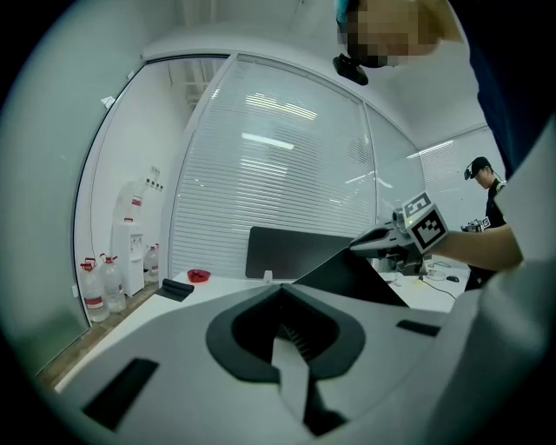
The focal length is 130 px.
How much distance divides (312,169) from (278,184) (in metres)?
0.230

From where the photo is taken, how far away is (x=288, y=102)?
2.296 ft

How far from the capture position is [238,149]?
24.07 inches

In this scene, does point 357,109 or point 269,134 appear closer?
point 269,134

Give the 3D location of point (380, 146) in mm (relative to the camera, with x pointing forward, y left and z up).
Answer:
(912, -904, 688)

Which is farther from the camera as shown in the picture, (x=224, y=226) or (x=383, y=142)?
(x=383, y=142)

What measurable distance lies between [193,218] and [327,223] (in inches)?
27.46

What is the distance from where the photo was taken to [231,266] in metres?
0.582

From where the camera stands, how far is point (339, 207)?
75.2 centimetres

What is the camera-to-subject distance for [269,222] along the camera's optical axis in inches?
25.17

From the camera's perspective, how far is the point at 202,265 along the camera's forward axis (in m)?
0.548

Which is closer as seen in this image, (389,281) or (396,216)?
(396,216)

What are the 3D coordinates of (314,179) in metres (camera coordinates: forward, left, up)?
(0.715, -0.195, 0.246)

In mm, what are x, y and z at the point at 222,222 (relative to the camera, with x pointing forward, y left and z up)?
(583, 266, 2)

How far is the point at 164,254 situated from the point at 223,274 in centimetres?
30.2

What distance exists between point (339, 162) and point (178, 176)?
3.043 feet

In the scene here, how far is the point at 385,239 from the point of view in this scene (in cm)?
22.0

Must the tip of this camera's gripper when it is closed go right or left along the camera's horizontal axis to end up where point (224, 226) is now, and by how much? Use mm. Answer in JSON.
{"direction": "left", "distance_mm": 266}

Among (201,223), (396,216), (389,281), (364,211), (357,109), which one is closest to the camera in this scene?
(396,216)

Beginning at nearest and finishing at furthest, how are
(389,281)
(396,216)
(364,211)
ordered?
(396,216)
(389,281)
(364,211)

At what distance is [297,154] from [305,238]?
0.475 m

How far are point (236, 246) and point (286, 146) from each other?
23.64 inches

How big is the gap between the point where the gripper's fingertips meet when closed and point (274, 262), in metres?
0.509

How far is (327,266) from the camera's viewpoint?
254 millimetres

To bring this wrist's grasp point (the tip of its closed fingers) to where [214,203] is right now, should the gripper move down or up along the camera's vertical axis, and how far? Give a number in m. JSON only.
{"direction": "up", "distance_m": 0.142}

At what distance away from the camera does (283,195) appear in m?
0.663

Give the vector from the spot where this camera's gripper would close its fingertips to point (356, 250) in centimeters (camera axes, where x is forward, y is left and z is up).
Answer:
(14.5, -15.7, -0.7)
